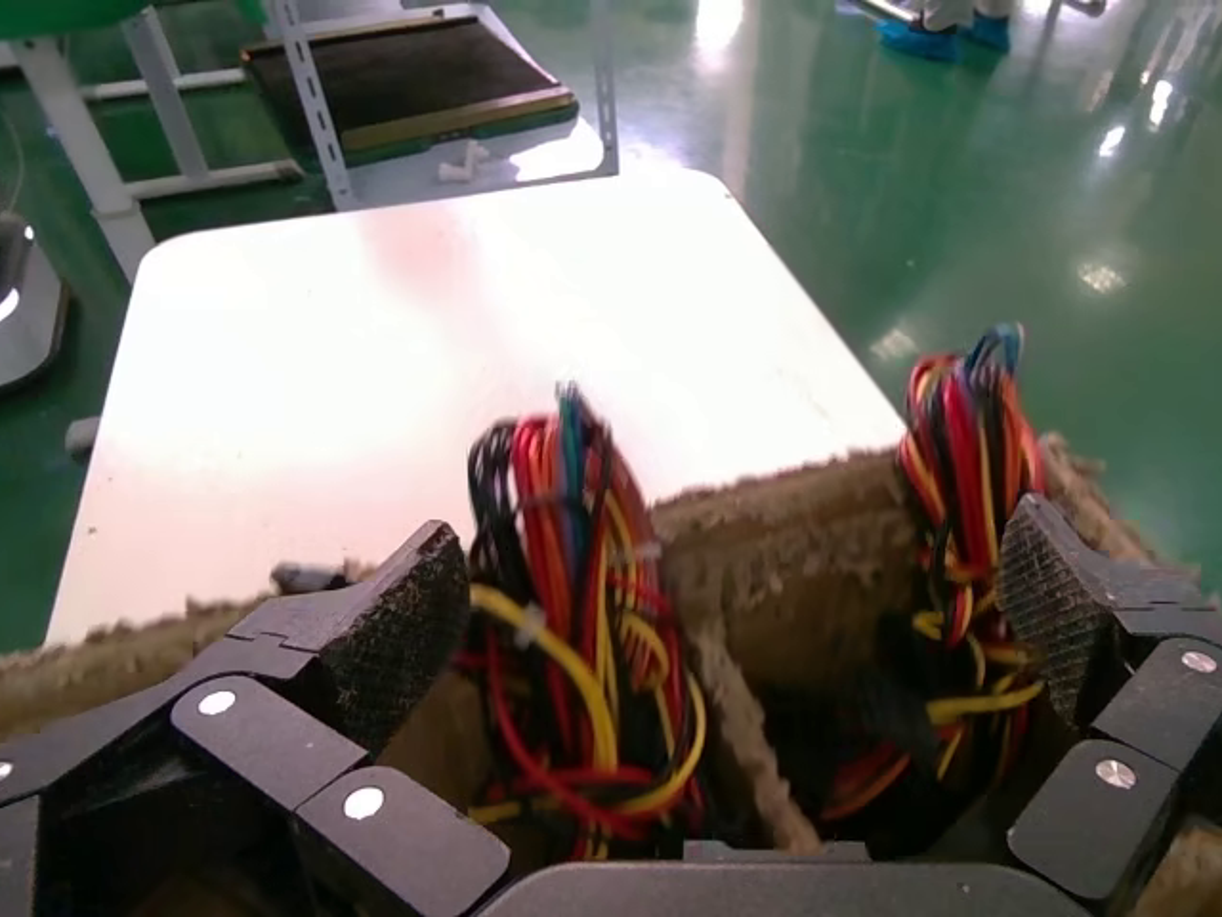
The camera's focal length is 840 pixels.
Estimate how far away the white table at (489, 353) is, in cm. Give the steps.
Real size: about 59.6 cm
Edges: (98, 442), (799, 283)
Size in the image = sqrt((799 - 98)^2 + (442 - 283)^2) = 719 px
Depth = focal length * real size / size in the image = 840 * 59.6 / 719 = 69.6 cm
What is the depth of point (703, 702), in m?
0.20
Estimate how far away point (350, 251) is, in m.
0.81
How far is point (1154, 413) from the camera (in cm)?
168.5
